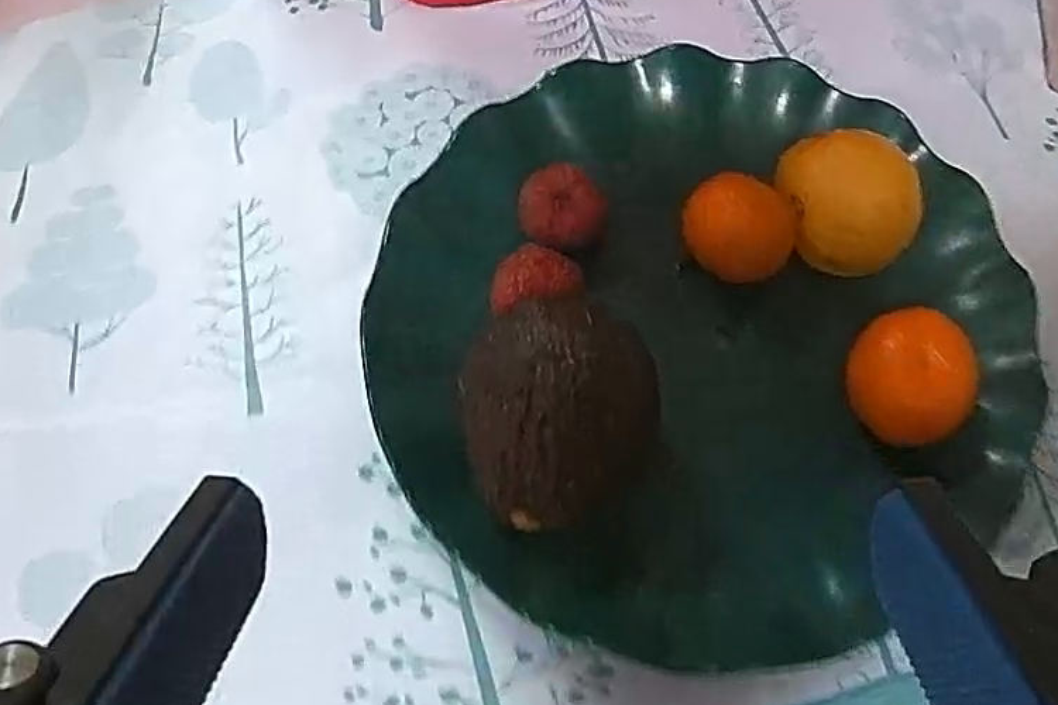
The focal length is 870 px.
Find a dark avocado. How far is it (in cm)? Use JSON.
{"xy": [557, 412], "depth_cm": 23.6}
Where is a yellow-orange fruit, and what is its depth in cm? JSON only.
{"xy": [849, 199], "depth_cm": 29.0}
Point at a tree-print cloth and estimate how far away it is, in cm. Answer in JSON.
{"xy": [71, 291], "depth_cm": 31.8}
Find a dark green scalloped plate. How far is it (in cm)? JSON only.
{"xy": [734, 602], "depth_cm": 25.0}
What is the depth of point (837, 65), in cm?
38.7
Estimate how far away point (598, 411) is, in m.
0.239
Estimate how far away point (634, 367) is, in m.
0.249
